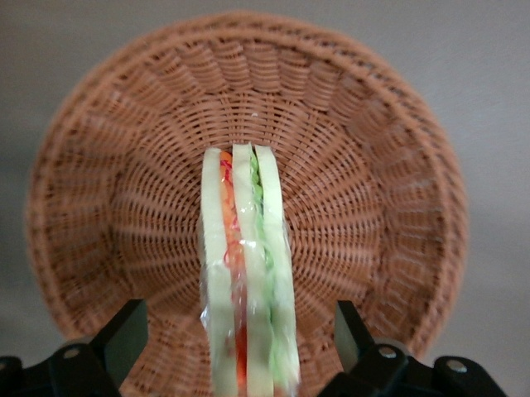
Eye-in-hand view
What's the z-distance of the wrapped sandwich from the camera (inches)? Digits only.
6.5
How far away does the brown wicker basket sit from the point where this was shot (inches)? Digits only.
9.7
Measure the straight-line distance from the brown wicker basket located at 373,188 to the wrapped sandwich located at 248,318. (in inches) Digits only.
5.6
